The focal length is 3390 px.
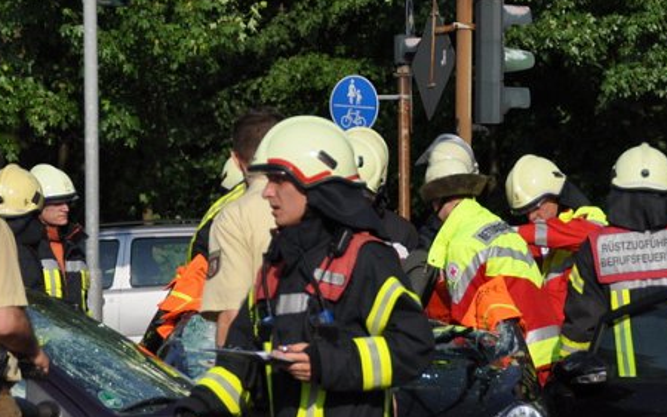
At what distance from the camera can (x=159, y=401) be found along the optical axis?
12.2 m

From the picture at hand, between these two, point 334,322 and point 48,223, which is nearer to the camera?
point 334,322

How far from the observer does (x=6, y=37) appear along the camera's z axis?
134ft

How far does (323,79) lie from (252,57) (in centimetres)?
207

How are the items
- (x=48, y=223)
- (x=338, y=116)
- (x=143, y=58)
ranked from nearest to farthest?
(x=48, y=223) < (x=338, y=116) < (x=143, y=58)

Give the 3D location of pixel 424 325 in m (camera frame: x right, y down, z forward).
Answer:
(0.26, 0.34, 9.72)

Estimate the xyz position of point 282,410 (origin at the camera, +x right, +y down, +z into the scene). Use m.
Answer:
(-0.15, 0.57, 9.63)

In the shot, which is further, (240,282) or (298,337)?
(240,282)

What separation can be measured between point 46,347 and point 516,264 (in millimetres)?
4015

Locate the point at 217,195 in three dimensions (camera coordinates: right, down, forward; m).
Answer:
(-1.72, -0.20, 50.08)

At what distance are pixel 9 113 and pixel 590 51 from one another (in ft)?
24.6

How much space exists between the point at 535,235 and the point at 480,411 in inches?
212

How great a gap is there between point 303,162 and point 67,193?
11527 millimetres

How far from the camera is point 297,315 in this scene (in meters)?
9.64

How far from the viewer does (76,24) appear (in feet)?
135

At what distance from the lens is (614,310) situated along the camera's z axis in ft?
46.9

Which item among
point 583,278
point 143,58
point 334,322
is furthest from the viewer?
point 143,58

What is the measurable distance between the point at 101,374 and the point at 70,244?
946cm

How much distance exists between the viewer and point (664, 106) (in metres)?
49.1

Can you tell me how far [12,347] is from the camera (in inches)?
424

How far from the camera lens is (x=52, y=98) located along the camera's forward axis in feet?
135

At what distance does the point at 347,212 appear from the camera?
9.67m

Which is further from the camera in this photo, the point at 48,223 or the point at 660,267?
the point at 48,223
